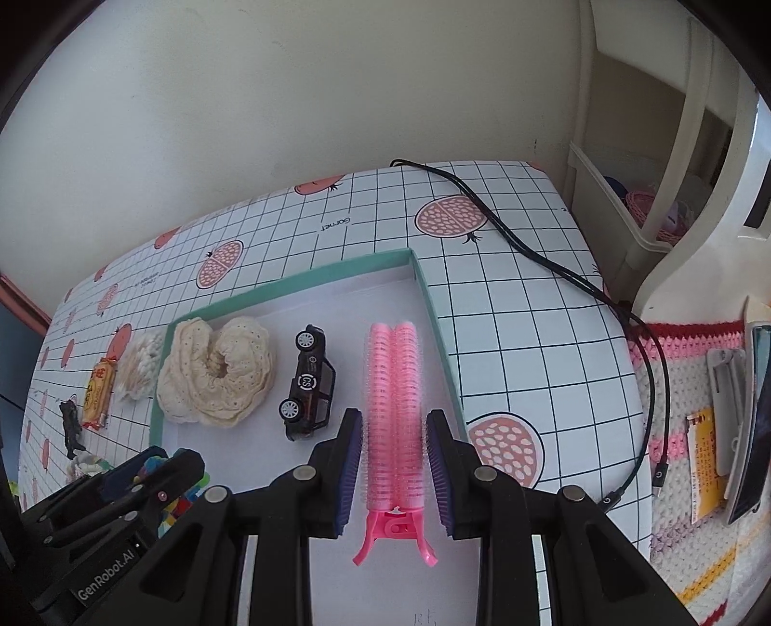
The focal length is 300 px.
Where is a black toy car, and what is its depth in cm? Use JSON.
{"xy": [303, 411], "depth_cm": 15.5}
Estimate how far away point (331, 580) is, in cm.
13.1
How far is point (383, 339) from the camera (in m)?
0.134
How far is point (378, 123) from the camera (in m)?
0.321
